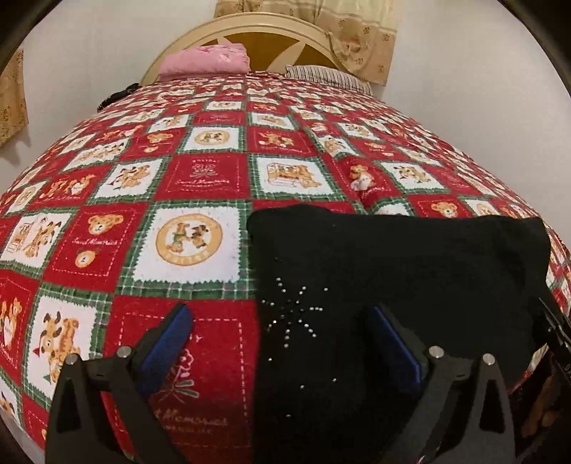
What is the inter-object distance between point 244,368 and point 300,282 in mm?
53

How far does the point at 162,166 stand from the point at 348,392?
0.885 feet

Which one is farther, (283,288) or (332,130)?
(332,130)

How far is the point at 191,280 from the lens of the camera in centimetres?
12.8

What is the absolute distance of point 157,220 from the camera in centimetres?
15.9

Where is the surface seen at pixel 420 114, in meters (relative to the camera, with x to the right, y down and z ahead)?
(1.392, -1.277, 1.541)

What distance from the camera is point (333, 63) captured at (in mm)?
1252

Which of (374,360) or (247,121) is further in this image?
(247,121)

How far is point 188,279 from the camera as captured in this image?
0.418 feet

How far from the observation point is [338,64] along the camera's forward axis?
1253 mm

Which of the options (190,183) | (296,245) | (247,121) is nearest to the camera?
(296,245)

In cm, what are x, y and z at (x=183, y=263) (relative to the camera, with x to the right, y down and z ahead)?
(-6.4, 1.3, 13.5)

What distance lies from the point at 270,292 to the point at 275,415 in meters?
0.060

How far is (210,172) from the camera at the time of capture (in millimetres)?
215

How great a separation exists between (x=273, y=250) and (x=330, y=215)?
0.157 feet

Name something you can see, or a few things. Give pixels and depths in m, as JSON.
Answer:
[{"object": "black pants", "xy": [392, 271], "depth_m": 0.115}, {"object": "teddy-bear bedspread", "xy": [200, 178], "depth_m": 0.207}]

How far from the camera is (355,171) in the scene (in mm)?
252

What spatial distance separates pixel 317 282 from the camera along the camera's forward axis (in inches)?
4.23
